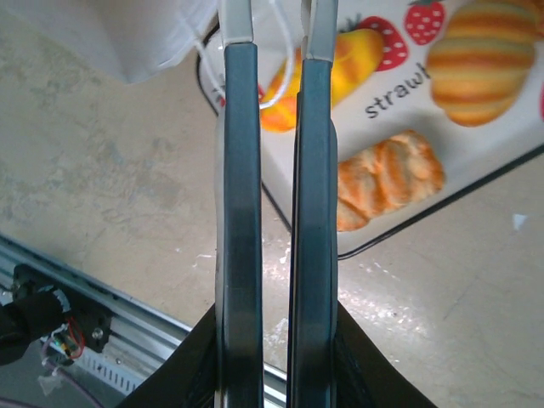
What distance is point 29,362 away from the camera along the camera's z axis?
550 millimetres

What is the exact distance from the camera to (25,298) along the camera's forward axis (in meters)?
0.457

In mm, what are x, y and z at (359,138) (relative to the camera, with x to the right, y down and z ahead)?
(82, -59, 310)

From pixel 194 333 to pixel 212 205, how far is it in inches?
12.21

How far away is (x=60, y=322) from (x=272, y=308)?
0.331m

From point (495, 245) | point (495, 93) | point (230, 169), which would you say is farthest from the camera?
point (495, 245)

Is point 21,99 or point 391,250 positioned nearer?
point 391,250

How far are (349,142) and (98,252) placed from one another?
37.3cm

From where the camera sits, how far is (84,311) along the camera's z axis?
0.477 meters

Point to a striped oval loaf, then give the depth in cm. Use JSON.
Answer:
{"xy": [484, 59], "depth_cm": 22.3}

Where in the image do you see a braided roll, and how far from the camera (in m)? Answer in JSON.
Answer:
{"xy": [387, 187], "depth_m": 0.264}

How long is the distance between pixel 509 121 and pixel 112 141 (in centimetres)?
42.9

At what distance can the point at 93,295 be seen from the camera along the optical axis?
0.477 m

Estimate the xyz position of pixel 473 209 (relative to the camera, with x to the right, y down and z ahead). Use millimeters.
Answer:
(174, 6, 286)

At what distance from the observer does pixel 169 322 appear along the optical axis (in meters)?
0.432

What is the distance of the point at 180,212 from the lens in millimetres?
401

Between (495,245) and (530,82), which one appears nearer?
(530,82)

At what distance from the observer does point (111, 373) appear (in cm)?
48.3

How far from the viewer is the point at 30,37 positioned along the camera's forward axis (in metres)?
0.459
